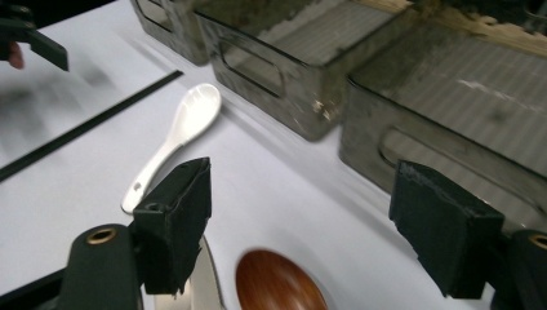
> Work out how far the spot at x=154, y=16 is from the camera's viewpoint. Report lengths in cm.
It's about 34.4 cm away.
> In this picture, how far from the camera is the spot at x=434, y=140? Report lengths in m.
Looks like 0.148 m.
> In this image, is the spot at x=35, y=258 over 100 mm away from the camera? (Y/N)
Y
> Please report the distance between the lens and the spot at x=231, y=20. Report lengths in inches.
It's 11.5 in away.
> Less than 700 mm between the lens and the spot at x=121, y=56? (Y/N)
Y
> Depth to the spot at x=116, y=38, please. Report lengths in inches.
Approximately 15.8 in.
